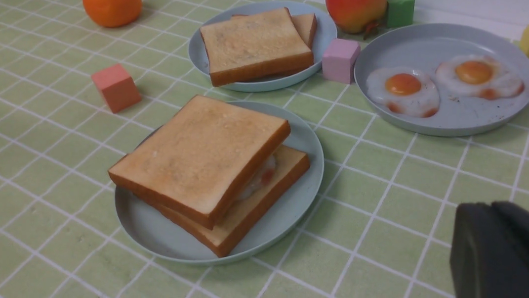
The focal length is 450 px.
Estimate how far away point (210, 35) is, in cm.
54.6
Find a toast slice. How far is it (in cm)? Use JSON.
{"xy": [190, 169], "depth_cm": 37.6}
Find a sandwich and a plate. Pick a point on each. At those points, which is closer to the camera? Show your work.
Sandwich: at (256, 47), depth ≈ 51.7 cm
Plate: at (150, 229), depth ≈ 38.3 cm
Compare the depths: 38.3 < 51.7
Closer to the camera: plate
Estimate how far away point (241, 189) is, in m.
0.37
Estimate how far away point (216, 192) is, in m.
0.35
